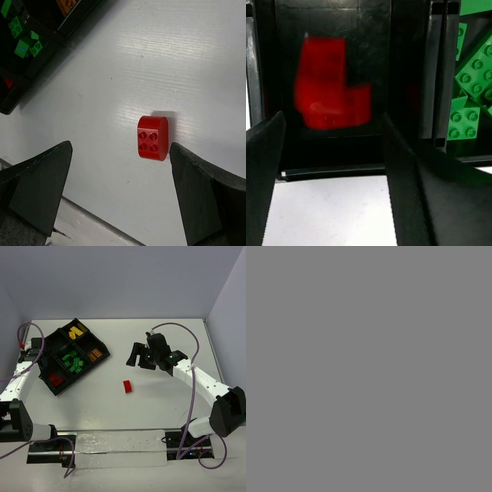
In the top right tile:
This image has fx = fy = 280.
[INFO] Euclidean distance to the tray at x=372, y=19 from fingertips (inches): 5
